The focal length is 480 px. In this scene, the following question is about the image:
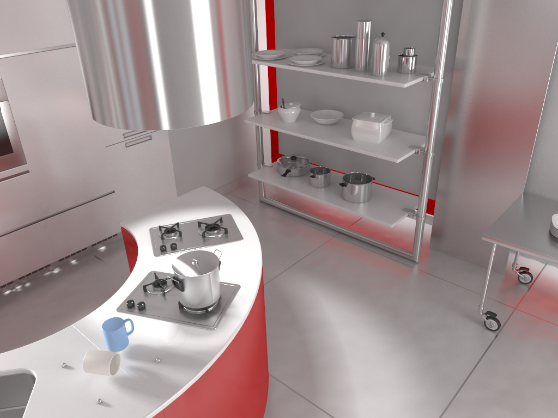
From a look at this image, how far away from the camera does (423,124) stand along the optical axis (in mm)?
3672

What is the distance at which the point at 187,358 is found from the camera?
1.77m

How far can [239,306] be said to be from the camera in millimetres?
2025

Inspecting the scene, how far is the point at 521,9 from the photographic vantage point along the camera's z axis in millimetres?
2886

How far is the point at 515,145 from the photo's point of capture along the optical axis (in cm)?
320

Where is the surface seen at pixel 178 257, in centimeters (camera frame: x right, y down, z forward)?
(-41, 20, 199)

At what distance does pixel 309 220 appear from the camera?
14.5 ft

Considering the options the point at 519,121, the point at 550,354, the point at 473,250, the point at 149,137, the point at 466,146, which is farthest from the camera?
the point at 149,137

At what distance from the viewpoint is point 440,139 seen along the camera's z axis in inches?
142

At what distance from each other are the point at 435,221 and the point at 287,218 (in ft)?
4.35

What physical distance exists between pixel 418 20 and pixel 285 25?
1.25 meters

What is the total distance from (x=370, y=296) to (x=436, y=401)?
0.94 m

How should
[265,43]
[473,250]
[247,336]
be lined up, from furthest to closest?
[265,43]
[473,250]
[247,336]

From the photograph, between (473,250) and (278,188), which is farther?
(278,188)

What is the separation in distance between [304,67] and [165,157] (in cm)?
153

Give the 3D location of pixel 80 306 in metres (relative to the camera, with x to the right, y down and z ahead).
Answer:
(-1.41, 0.69, 3.44)

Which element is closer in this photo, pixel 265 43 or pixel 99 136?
pixel 99 136

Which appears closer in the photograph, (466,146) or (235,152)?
(466,146)

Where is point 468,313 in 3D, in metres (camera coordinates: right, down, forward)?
(1.27, 0.70, 3.25)

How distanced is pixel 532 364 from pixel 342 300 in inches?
48.0

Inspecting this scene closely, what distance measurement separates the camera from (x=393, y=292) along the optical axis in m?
3.47

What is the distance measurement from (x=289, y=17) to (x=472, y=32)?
1.61m

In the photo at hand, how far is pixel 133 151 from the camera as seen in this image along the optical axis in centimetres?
402
